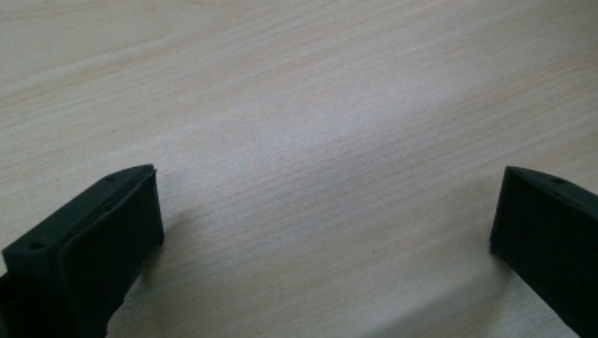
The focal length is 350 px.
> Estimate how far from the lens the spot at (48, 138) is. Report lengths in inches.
approximately 4.4 inches
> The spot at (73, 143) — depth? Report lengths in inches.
approximately 4.4 inches
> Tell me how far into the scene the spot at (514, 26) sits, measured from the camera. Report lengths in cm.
approximately 13.4 centimetres
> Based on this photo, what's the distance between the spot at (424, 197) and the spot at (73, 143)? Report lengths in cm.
approximately 11.3 centimetres
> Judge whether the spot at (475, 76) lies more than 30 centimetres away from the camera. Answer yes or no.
no
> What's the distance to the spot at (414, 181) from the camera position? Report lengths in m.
approximately 0.106 metres
